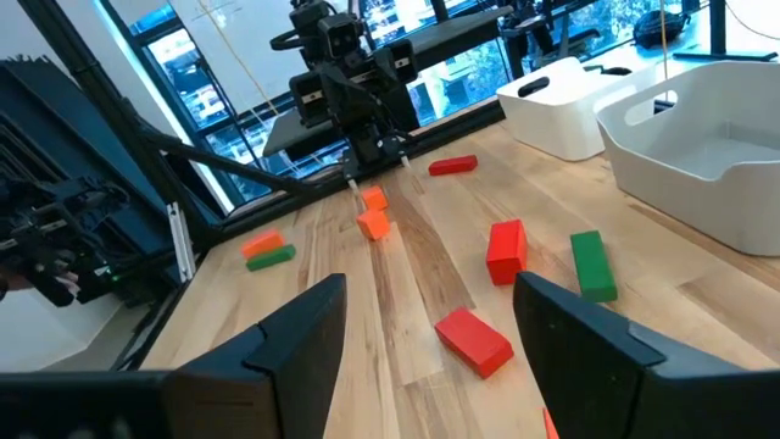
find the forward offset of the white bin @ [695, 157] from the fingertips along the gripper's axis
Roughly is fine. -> Around 31 cm to go.
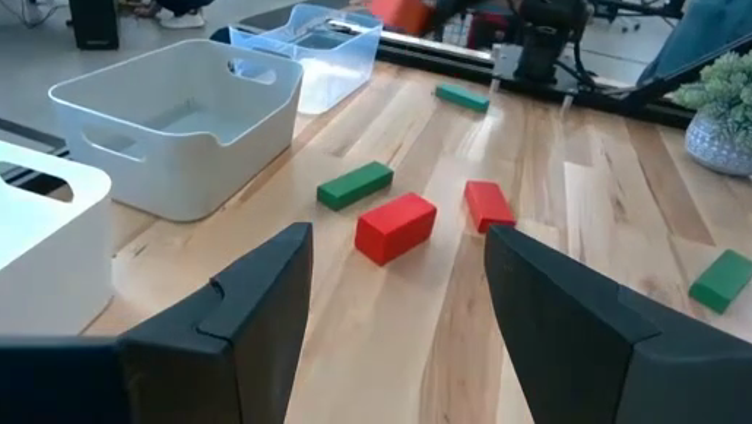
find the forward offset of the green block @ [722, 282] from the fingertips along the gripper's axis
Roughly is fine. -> Around 21 cm to go.
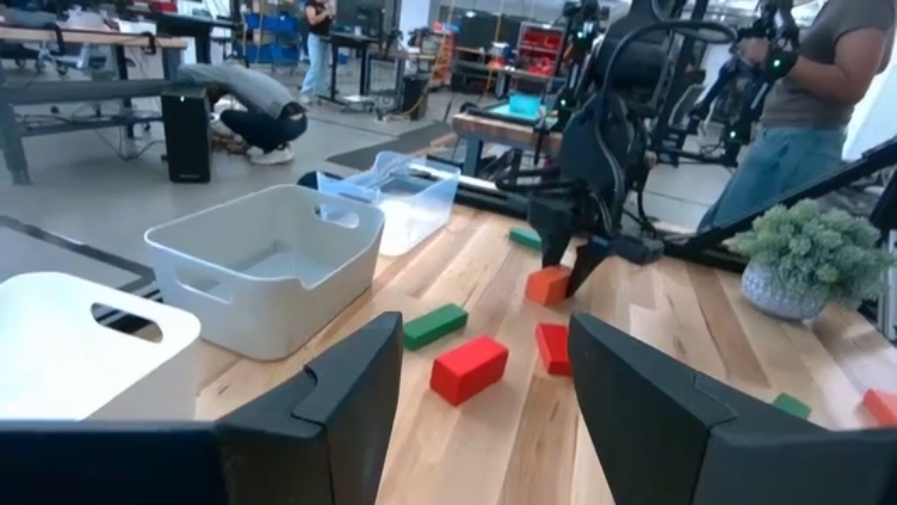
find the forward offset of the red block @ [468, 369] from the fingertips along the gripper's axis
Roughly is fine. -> Around 20 cm to go.
